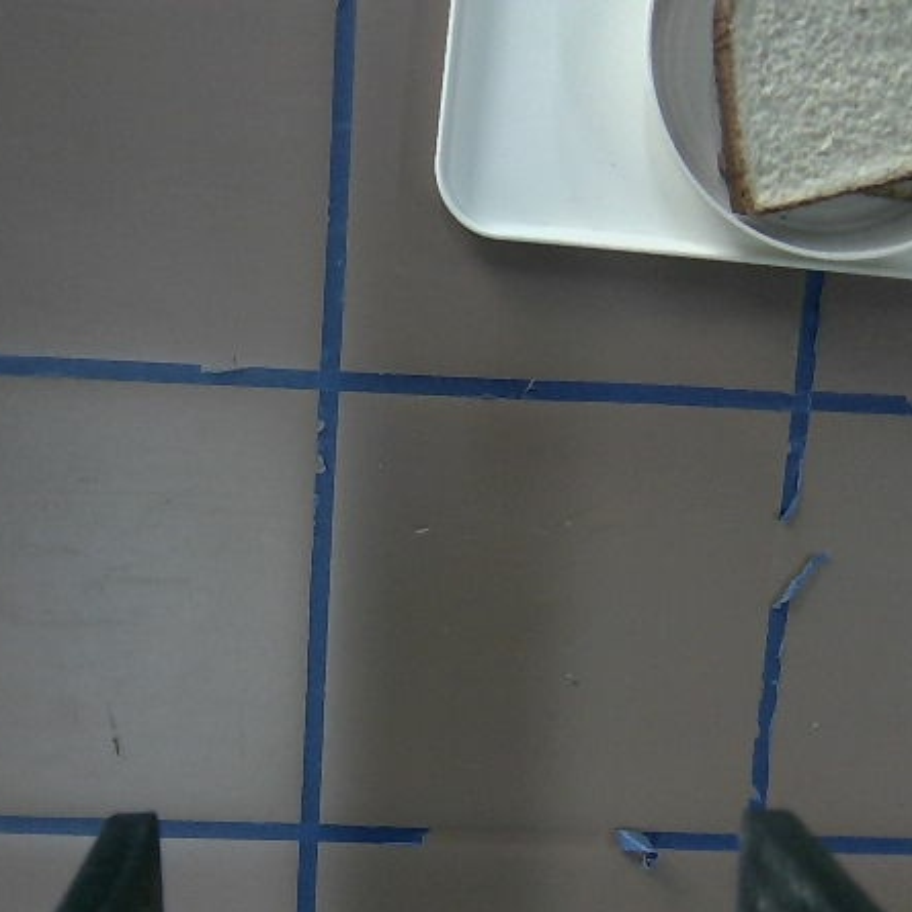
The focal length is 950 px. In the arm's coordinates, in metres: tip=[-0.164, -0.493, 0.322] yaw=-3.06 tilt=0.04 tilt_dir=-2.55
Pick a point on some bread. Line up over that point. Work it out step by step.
Bread: at (843, 101)
Where the gripper would land: (372, 549)
Gap right in the image: about 0.219 m
Gap up in the image: about 0.206 m
Image right, in the arm's axes = (cos(yaw), sin(yaw)) = (cos(-3.06), sin(-3.06)) = (-0.997, -0.082)
Image up, in the arm's axes = (-sin(yaw), cos(yaw)) = (0.082, -0.997)
Move = gap right * image right + gap up * image up = 0.219 * (-0.997, -0.082) + 0.206 * (0.082, -0.997) = (-0.201, -0.223) m
New position = tip + move = (-0.164, -0.493) + (-0.201, -0.223) = (-0.365, -0.716) m
Length of the move = sqrt((-0.201)^2 + (-0.223)^2) = 0.300 m
Lined up to begin with (within 0.02 m)? 0.300 >= 0.02, so no
